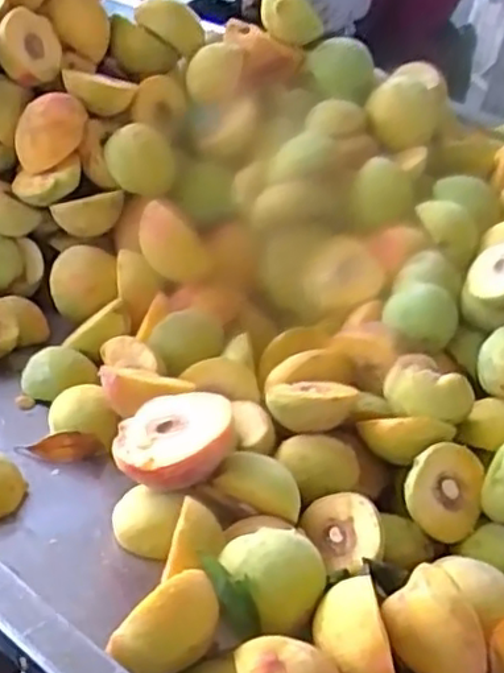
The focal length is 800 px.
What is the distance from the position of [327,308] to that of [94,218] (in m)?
0.22

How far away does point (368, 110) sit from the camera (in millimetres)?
766

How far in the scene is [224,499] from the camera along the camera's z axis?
49.2 centimetres

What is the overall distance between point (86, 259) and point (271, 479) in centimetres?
29.9

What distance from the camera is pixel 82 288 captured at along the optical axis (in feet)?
2.21

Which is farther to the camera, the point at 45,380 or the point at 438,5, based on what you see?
the point at 438,5

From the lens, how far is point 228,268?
707 millimetres

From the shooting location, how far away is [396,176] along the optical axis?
723mm

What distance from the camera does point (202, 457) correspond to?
45.7 centimetres

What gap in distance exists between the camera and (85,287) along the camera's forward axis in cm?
67.4

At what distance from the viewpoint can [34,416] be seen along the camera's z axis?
57.9cm

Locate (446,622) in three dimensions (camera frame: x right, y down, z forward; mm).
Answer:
(98, 143, 398)

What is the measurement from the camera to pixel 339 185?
70.0 cm

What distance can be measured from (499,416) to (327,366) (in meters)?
0.12

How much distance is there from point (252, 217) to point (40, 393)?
0.805 feet

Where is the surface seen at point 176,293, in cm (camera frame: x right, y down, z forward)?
(-6.2, -3.4, 66.0)

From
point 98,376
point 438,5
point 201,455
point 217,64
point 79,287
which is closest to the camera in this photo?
point 201,455

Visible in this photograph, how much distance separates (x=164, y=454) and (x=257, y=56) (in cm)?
45.0

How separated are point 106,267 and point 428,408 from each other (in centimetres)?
29.3

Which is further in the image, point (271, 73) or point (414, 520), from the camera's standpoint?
point (271, 73)

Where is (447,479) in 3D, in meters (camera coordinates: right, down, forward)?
(0.123, 0.091, 0.514)

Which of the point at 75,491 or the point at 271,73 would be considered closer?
the point at 75,491

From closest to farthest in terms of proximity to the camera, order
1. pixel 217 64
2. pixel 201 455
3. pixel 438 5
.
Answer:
1. pixel 201 455
2. pixel 217 64
3. pixel 438 5
